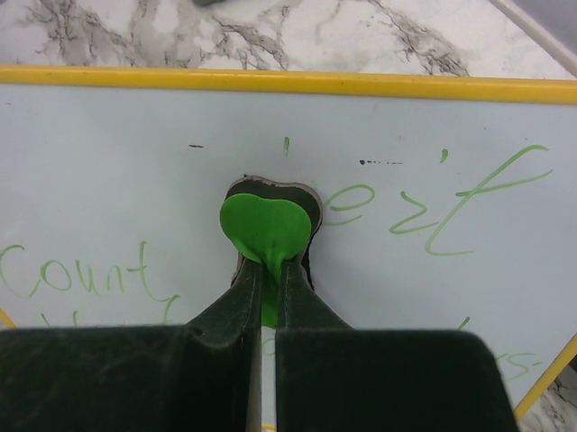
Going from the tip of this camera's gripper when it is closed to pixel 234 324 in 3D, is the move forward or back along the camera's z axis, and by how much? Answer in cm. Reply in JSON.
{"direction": "back", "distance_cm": 6.9}

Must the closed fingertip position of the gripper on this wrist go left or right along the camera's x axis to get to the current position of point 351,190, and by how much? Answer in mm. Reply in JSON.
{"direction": "right", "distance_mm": 30}

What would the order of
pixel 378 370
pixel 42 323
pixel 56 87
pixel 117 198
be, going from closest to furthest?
pixel 378 370
pixel 56 87
pixel 117 198
pixel 42 323

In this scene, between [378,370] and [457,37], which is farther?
[457,37]

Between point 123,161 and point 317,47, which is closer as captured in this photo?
point 123,161

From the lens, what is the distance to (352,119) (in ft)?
0.403

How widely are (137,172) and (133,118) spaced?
0.026 m

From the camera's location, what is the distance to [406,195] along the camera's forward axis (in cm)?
13.6

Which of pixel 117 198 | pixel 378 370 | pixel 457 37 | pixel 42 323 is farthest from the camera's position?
pixel 457 37

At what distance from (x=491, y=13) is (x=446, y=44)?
5.4 centimetres

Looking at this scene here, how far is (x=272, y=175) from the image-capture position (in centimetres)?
14.1

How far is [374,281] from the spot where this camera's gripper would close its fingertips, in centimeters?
5.1

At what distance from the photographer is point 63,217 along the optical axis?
17.9cm

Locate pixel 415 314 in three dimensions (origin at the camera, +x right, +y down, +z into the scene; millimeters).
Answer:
(62, 49, 177)

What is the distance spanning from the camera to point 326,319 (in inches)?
3.24

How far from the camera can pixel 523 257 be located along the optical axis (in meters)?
0.146

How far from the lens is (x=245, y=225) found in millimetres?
129

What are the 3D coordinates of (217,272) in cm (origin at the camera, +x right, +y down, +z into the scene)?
(-3.8, 2.8, 18.3)

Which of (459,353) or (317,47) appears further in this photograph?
(317,47)

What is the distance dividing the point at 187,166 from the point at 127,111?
0.100 ft

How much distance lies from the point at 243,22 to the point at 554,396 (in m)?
0.453

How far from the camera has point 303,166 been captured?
13.6 cm

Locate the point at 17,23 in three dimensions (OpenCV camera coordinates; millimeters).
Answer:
(-325, -231, 417)

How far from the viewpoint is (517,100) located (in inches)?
4.41

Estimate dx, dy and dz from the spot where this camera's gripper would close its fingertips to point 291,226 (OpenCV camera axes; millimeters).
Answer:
(6, -17, -23)

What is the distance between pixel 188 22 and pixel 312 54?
0.145 m

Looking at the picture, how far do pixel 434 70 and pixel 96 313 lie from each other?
0.353 metres
